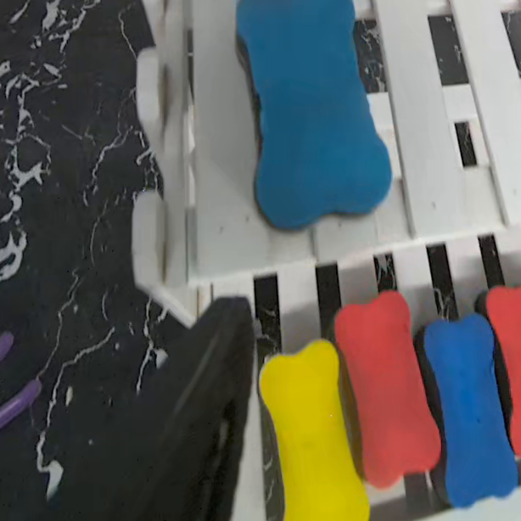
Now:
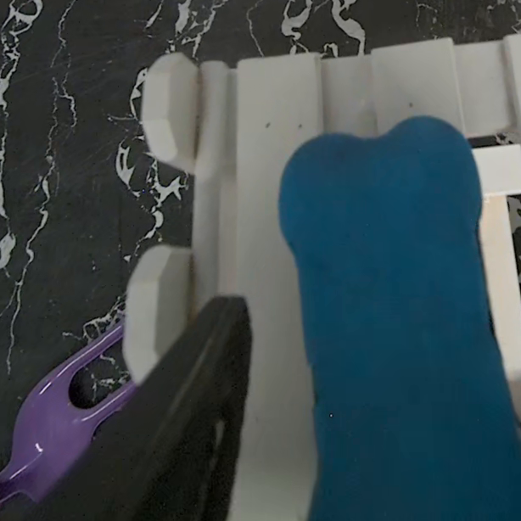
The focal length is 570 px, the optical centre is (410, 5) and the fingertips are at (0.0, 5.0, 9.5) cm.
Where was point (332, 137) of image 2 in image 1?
out of view
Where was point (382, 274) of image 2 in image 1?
[296, 50]
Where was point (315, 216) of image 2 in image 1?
[257, 23]
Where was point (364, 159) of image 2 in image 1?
out of view
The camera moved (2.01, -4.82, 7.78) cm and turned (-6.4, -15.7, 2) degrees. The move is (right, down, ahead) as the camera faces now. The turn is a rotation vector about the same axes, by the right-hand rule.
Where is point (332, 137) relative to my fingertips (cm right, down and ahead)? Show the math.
In image 1: out of view, so can't triangulate
Estimated depth: about 11.2 cm
Right of the camera: about -1.5 cm
Down from the camera: about 2.4 cm
From the fingertips = (right, down, depth) - fingertips = (-1.5, 2.4, 11.2) - (0.0, 5.0, 9.5) = (-1.5, -2.6, 1.7) cm
Between the fingers? no
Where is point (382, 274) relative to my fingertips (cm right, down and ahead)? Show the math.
In image 1: (296, 50)
Lens distortion: small
With the camera's turn undone = (296, 50) rotated by (6.4, 15.7, -2) degrees = (454, -13)
Shift in y = -13 - 274 = -287 px
Pixels from centre = -13 - 5 = -18 px
Depth = (focal length * move down - pixels from centre * move ahead) / shift = (570 * (-4.82) - (-18) * 7.78) / (-287) = (-2747.4 - (-140.04)) / (-287) = -2607.36 / (-287) = 9.1 cm
Right of the camera: about -0.4 cm
Down from the camera: about 4.0 cm
From the fingertips = (right, down, depth) - fingertips = (-0.4, 4.0, 9.1) - (0.0, 5.0, 9.5) = (-0.4, -1.0, -0.4) cm
Between the fingers? maybe
